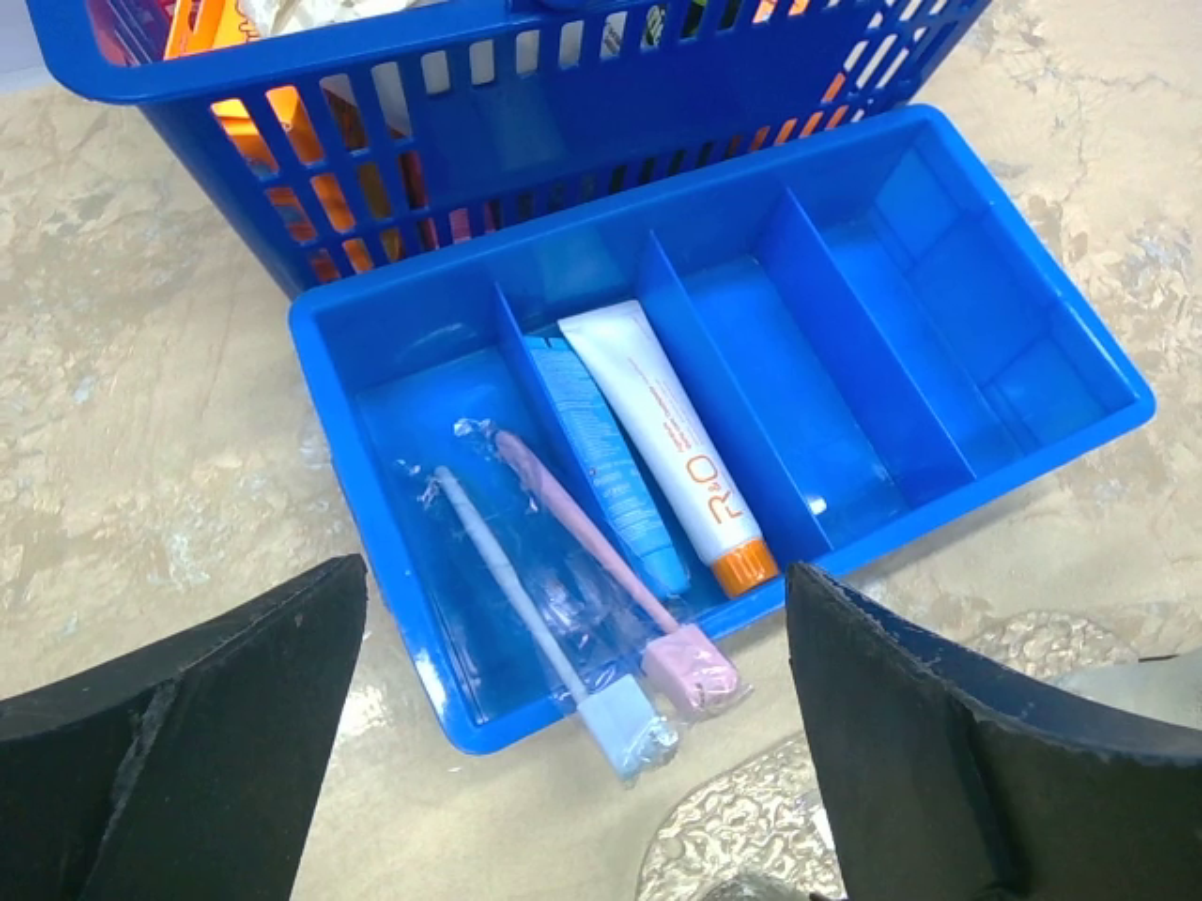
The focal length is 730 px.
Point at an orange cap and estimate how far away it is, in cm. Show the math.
Pixel: (744, 567)
Opposite edges: (720, 581), (768, 555)
Size in the image = √((768 − 720)² + (581 − 555)²) = 55 px
Physical size ≈ 2.5 cm
Distance from the camera = focal length × physical size / size in the image = 730 × 2.5 / 55 = 33.2 cm
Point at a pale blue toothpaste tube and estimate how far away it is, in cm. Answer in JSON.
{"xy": [611, 470], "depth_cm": 34.9}
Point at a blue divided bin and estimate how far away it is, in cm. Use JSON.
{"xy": [940, 507], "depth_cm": 30.1}
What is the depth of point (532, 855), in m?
0.314
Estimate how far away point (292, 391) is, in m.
0.376
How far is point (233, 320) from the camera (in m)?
0.386
